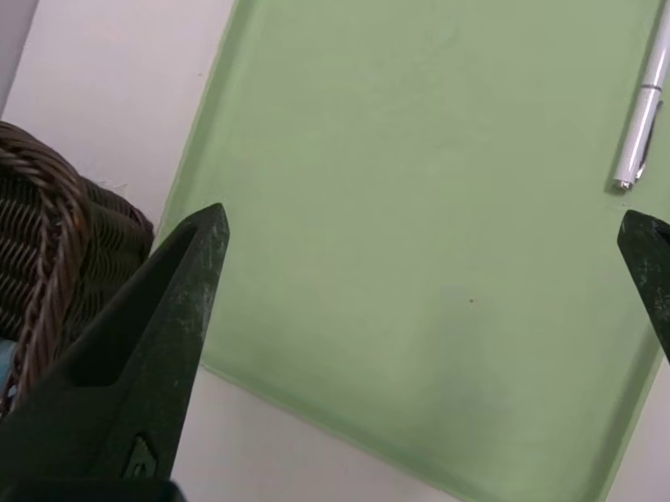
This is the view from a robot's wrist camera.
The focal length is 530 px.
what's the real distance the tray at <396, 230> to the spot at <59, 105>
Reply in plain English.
The estimated distance from the spot at <59, 105> to the tray at <396, 230> is 25.3 cm.
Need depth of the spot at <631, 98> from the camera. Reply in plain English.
The distance between the lens and the spot at <631, 98> is 22.8 cm.
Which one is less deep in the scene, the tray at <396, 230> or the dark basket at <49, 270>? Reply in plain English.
Looking at the tray at <396, 230> and the dark basket at <49, 270>, the camera sits closer to the dark basket.
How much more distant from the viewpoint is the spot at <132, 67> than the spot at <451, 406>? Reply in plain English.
How much farther the spot at <132, 67> is than the spot at <451, 406> from the camera: 9.0 cm.
